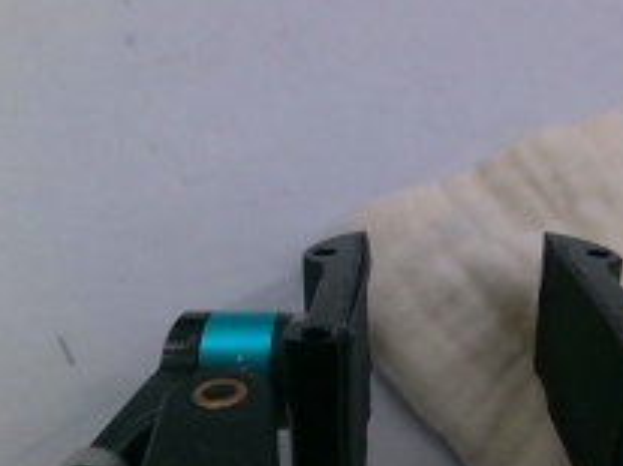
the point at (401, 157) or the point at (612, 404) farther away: the point at (401, 157)
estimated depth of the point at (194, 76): 14.5 centimeters
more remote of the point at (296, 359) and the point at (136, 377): the point at (136, 377)
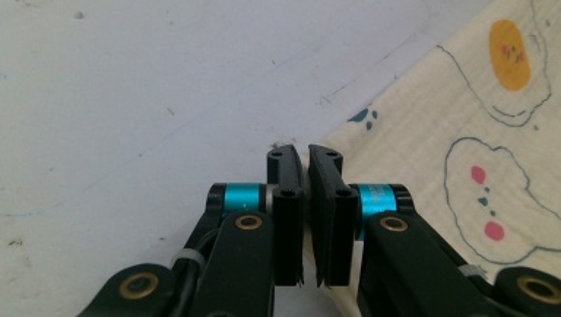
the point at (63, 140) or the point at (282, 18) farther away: the point at (282, 18)
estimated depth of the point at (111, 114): 15.7 centimeters
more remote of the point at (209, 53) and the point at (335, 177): the point at (209, 53)
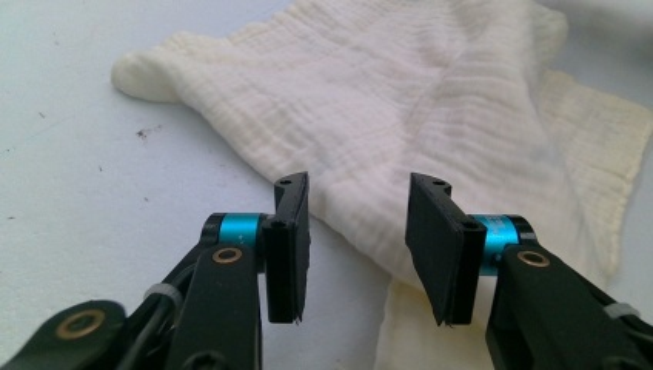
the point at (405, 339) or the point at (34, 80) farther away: the point at (34, 80)
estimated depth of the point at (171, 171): 16.5 centimeters
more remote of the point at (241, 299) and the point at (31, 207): the point at (31, 207)
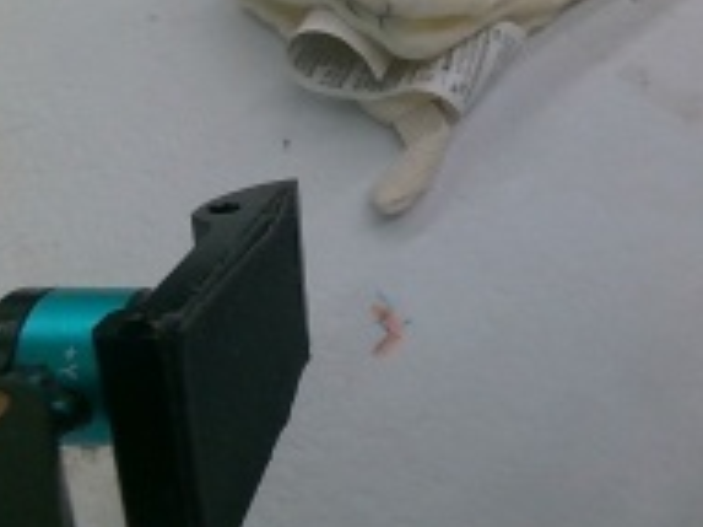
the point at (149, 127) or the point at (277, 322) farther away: the point at (149, 127)
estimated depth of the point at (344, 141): 18.6 centimeters
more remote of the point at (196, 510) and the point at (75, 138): the point at (75, 138)
